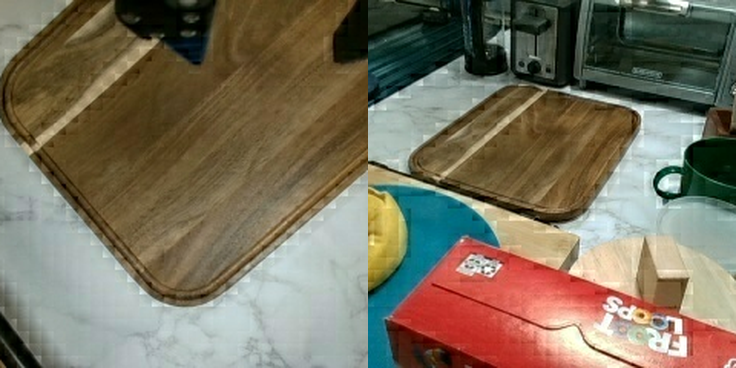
What's the depth to the spot at <126, 158> (centimetres)? Reply in plain English.
Answer: Approximately 45.8 cm.
Give me the range from the camera to the spot at <356, 158>. I need it in centimetres. Reply in plain English.
Answer: Somewhere near 44.3 cm.
What's the as-the-crow-flies distance from the spot at <17, 168> to the spot at <25, 260> (centimetres)? Reply in plain English.
Answer: Approximately 9.3 cm.
Is the spot at <25, 260> nearer than 34 cm to the camera or not? (Y/N)
Answer: N
Need depth of the spot at <151, 104> from the camera. I need it in centimetres. Reply in plain English.
Answer: 45.9 cm.
Distance of the spot at <160, 117> from the lens (centimetres)? Reply in plain English.
Answer: About 45.8 cm from the camera.
Report the depth value at the spot at <17, 168>. I need it in centimetres. Reply in plain English.
Answer: 47.9 cm or so.
How far off is the spot at <283, 183> from the spot at <126, 158> (centimetres)? Reply in plain English.
Answer: Around 15.1 cm.
